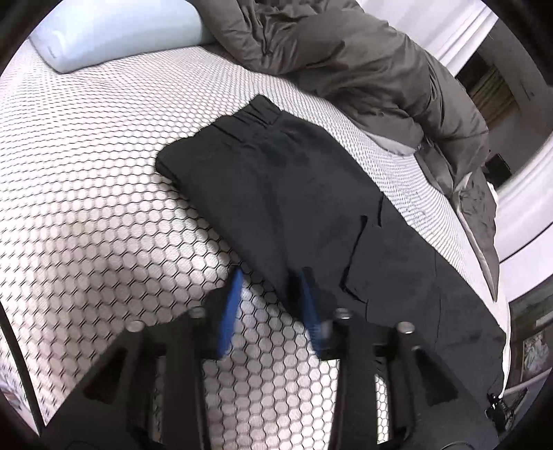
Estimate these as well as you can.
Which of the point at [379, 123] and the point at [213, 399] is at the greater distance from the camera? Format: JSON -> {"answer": "point at [379, 123]"}
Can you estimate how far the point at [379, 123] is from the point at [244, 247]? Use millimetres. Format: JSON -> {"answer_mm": 491}
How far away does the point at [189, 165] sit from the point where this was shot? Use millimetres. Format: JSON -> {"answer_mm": 144}
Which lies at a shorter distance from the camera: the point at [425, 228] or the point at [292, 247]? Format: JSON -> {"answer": "point at [292, 247]"}
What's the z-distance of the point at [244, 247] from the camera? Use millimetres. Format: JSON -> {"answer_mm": 141}
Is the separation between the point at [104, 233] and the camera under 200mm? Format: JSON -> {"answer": true}
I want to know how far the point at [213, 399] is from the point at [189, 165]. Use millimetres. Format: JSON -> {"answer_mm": 161}
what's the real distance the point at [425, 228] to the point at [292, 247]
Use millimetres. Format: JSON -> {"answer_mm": 351}
